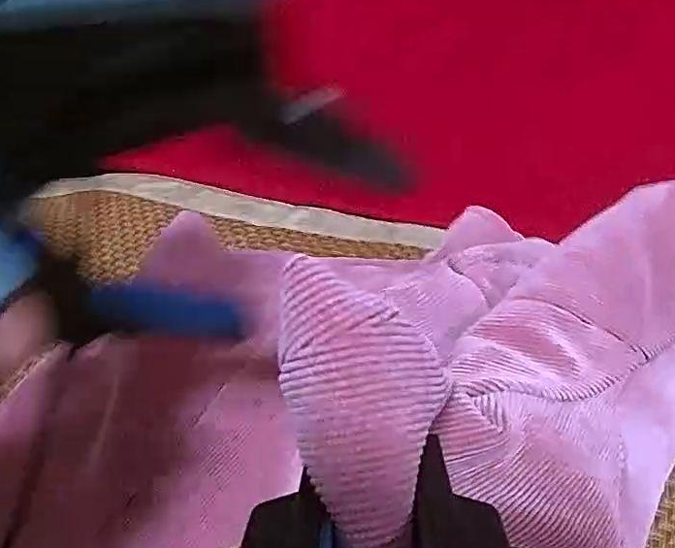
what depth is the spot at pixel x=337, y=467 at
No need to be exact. around 10 centimeters
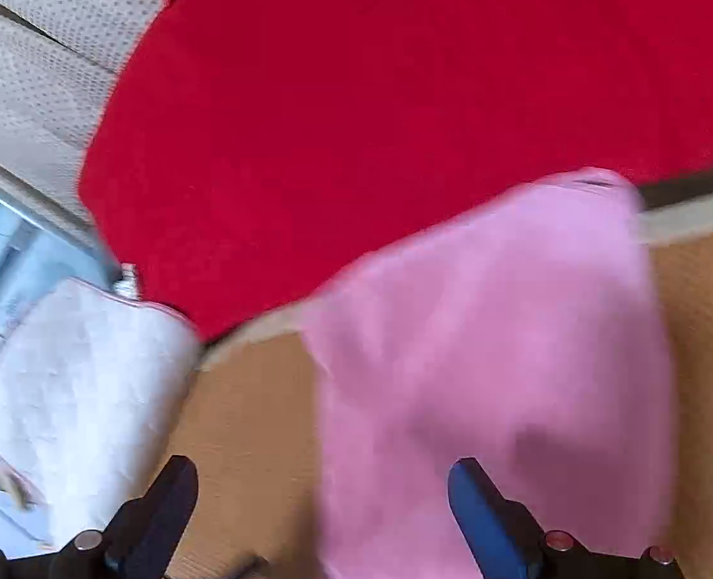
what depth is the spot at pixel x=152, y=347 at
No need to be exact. around 66 centimeters
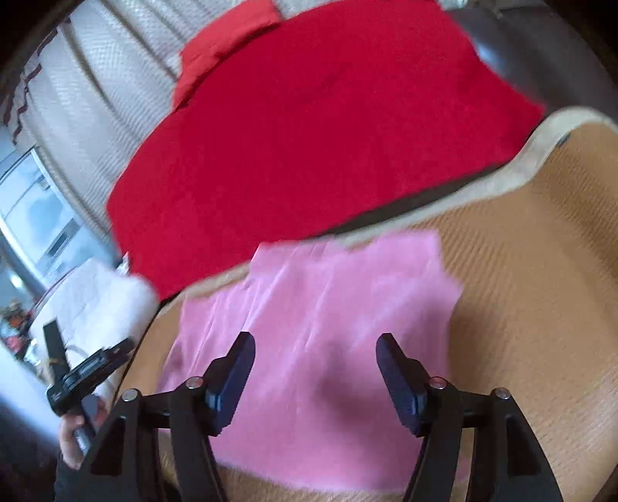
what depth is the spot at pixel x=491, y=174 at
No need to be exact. around 32 centimeters
